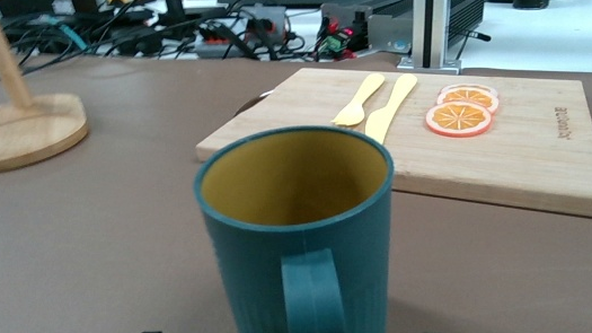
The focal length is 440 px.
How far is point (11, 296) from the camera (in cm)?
27.0
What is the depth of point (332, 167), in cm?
21.8
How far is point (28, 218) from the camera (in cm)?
34.6
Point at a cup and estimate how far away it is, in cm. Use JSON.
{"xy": [292, 199], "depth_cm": 23.1}
